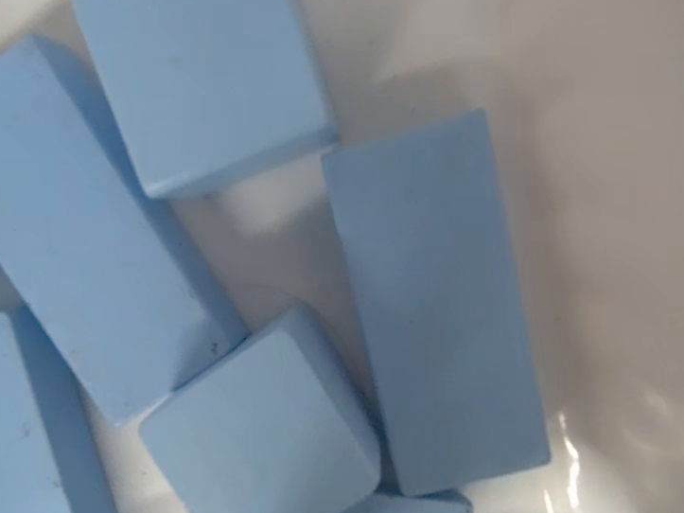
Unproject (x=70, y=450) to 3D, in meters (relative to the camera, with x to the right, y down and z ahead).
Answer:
(-0.054, 0.037, 0.124)

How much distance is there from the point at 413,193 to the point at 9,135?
69mm

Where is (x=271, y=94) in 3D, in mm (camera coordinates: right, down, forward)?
(-10, -21, 97)

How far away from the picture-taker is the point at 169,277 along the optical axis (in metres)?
0.114

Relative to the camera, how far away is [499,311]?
0.111 meters

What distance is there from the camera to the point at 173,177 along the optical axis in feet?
0.325

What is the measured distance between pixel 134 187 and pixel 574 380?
91 millimetres

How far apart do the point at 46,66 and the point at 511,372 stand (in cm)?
9.3

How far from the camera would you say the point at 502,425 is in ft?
0.368

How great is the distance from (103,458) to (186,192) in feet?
0.205

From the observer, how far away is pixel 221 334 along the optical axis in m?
0.116

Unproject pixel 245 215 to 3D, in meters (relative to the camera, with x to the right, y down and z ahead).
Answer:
(-0.019, -0.007, 0.128)

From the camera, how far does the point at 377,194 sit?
11.0 centimetres

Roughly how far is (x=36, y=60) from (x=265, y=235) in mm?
47

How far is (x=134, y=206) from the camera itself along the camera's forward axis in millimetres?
113

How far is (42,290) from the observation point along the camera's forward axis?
0.375 ft

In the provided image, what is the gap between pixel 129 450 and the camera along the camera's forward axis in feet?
0.435

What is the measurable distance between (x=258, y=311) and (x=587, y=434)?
0.233 ft
